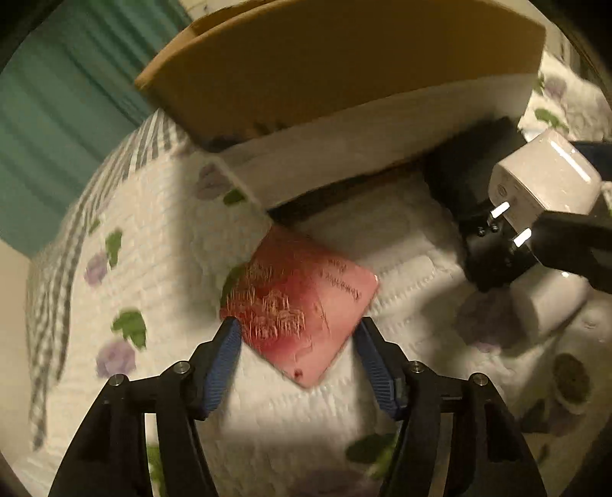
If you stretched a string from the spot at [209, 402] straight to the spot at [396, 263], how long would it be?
Approximately 95 millimeters
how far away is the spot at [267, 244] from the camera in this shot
Approximately 119 millimeters
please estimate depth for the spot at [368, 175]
Approximately 118 millimeters
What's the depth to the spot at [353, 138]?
Approximately 86 millimeters
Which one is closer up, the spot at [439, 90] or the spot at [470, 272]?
The spot at [439, 90]
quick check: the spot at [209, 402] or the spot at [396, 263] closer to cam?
The spot at [209, 402]
